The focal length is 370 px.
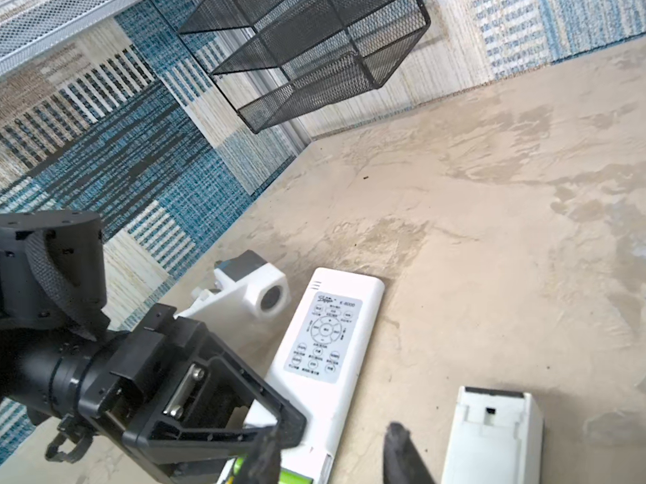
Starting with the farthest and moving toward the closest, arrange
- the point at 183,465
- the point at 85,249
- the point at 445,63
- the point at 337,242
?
1. the point at 445,63
2. the point at 337,242
3. the point at 85,249
4. the point at 183,465

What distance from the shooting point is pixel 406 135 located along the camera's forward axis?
1.542 ft

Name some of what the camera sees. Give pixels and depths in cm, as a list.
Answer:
- white remote control (325, 357): 23.3 cm

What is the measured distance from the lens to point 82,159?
0.60 meters

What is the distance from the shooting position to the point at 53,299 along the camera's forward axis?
8.85 inches

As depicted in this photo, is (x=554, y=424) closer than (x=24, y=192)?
Yes

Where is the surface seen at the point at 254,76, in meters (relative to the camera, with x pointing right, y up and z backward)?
(-0.135, 0.308, -0.741)

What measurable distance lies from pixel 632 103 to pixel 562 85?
8.3 centimetres

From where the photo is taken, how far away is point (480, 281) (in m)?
0.23

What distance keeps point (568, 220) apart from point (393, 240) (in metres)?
0.13

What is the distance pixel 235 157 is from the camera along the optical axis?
0.75m

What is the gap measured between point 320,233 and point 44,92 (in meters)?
0.49

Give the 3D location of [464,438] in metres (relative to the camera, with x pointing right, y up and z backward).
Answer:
(0.056, -0.073, -0.149)

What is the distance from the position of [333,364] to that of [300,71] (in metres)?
0.57

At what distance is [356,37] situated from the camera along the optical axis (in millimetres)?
550

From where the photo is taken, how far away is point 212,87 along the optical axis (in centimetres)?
71.6

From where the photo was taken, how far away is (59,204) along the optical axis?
1.935 ft

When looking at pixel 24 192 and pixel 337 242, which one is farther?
pixel 24 192
